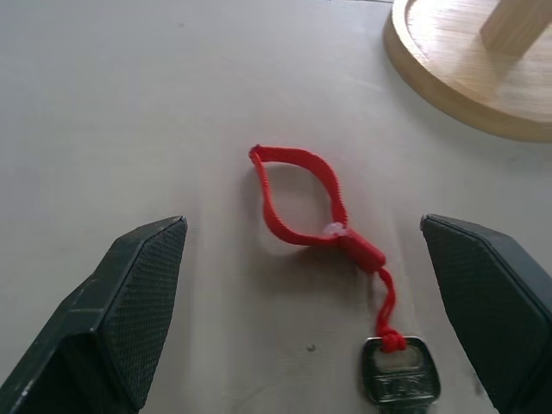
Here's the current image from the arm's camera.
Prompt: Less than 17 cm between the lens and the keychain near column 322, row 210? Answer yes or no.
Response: yes

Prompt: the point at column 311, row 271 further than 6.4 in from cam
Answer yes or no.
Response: no

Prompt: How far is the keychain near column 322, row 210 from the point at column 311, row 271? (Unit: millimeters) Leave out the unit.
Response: 24

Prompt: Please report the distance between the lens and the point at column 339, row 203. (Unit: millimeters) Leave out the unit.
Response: 117

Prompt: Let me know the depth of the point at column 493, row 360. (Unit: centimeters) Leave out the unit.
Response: 6.8

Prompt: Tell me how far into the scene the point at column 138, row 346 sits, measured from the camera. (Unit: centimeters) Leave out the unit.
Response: 6.8

